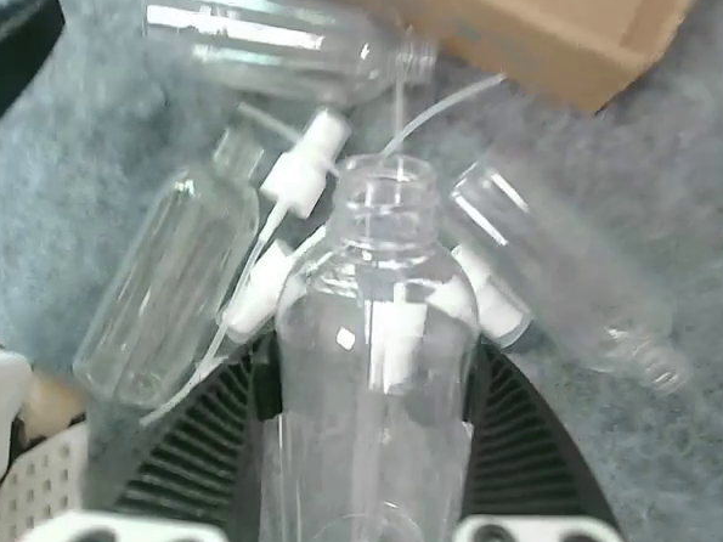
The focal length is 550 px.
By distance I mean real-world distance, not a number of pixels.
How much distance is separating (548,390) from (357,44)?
0.557 ft

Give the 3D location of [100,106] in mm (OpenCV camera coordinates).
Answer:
(-120, -76, 256)

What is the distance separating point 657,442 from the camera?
22.4 cm

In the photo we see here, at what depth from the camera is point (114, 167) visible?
0.25 meters

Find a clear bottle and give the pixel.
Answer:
[377,304]

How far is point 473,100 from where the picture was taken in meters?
0.23

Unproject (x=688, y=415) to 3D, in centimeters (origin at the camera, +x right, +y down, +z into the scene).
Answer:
(13.4, 5.9, 22.3)

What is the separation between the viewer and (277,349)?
0.423ft

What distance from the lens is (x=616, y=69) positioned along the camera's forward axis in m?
0.19

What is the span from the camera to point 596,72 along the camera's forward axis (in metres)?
0.20

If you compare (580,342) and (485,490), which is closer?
(485,490)

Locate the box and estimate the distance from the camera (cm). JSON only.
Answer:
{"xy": [559, 33], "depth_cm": 19.0}

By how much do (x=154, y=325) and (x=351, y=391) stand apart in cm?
15.2

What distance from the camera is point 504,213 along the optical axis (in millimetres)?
232

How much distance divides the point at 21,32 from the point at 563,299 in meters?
0.21

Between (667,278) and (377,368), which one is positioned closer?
(377,368)

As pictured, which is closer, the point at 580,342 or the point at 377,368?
the point at 377,368

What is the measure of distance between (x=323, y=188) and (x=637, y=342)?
14.7 cm

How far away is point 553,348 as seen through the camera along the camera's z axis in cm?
22.9
